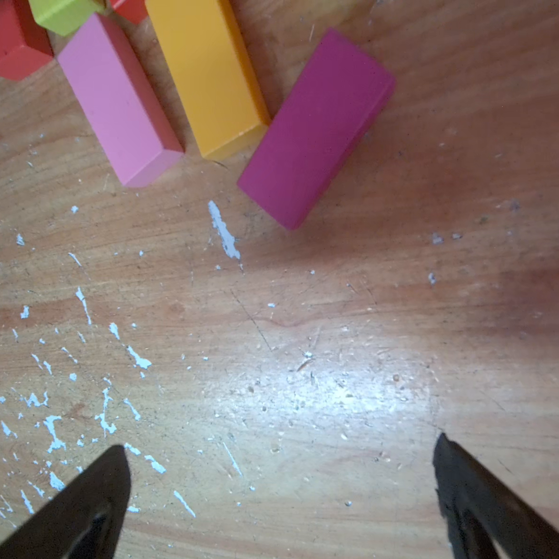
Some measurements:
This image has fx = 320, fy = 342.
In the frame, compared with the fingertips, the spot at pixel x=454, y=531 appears lower.
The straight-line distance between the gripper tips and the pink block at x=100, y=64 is 164 mm.
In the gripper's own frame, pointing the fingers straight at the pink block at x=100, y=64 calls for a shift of 80 mm left and 104 mm up.
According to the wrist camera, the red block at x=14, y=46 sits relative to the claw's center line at 112 mm up.
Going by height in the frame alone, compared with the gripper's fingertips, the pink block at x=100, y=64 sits higher.
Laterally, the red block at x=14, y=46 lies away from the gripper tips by 129 mm left.
